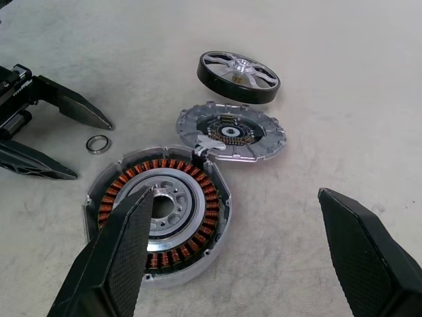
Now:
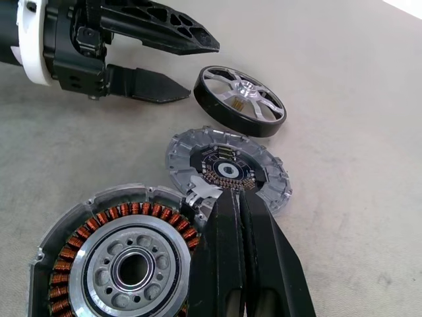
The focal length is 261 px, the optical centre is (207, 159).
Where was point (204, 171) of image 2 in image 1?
[209, 133]
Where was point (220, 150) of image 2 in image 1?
[223, 118]
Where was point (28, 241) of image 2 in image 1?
[77, 198]
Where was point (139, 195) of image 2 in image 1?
[157, 155]
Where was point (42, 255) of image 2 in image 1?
[90, 200]
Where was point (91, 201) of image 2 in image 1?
[121, 161]
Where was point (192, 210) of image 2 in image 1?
[200, 159]
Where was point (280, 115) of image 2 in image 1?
[274, 84]
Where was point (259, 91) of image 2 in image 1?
[254, 67]
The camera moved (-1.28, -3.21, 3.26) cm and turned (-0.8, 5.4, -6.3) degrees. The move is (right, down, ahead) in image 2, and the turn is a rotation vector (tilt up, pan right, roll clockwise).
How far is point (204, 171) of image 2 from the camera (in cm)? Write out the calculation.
Same point in image 1: (209, 133)
Lens distortion: small
Corrected for the turn = (209, 133) rotated by (0.8, -5.4, 6.3) degrees = (187, 128)
Disparity in y = 128 - 171 = -43 px
Pixels from centre = 128 - 159 = -31 px
Depth = (focal length * move down - pixels from centre * move ahead) / disparity = (261 * (-3.21) - (-31) * 3.26) / (-43) = (-837.81 - (-101.06)) / (-43) = -736.75 / (-43) = 17.1 cm
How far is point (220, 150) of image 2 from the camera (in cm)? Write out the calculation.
Same point in image 1: (223, 118)
Lens distortion: small
Corrected for the turn = (223, 118) rotated by (0.8, -5.4, 6.3) degrees = (203, 115)
Disparity in y = 115 - 150 = -35 px
Pixels from centre = 115 - 159 = -44 px
Depth = (focal length * move down - pixels from centre * move ahead) / disparity = (261 * (-3.21) - (-44) * 3.26) / (-35) = (-837.81 - (-143.44)) / (-35) = -694.37 / (-35) = 19.8 cm
